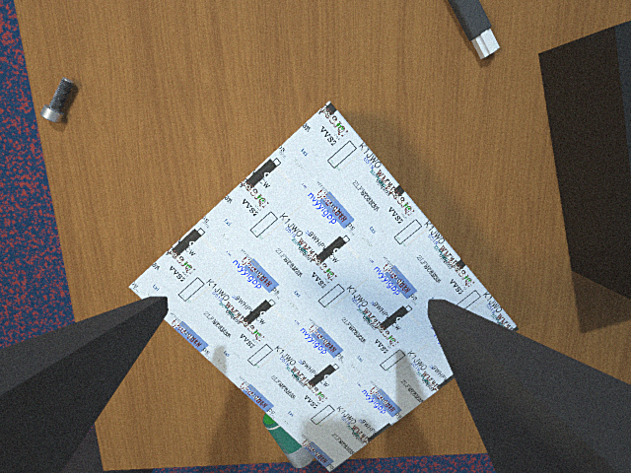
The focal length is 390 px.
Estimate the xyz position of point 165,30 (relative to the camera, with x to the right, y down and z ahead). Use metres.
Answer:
(-0.105, -0.144, 0.273)

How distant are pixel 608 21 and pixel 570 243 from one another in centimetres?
16.3

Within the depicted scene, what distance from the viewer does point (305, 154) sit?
229 millimetres

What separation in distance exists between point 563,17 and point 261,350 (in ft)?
1.028

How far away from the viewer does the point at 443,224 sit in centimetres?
31.2

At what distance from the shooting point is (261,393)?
26.6 centimetres

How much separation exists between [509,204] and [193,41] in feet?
0.870

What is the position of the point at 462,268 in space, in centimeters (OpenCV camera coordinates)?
(9.3, 2.0, 24.9)

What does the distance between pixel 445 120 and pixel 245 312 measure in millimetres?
200

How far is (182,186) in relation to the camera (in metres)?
0.299

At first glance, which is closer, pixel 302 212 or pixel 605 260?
pixel 302 212

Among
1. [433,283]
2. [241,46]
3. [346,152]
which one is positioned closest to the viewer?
[346,152]

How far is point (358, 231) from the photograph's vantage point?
0.241 meters

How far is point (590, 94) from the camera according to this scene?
0.246 metres

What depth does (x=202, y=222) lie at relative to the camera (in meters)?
0.237

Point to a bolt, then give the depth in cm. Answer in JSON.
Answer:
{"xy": [57, 101], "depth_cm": 27.4}

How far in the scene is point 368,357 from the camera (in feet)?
0.859

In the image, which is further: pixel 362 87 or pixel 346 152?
pixel 362 87

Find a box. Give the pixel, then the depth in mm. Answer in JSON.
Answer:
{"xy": [319, 291], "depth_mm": 249}

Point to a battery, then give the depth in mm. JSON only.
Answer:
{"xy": [288, 443], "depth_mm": 327}

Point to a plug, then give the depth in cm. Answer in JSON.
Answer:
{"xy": [475, 26], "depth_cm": 26.7}
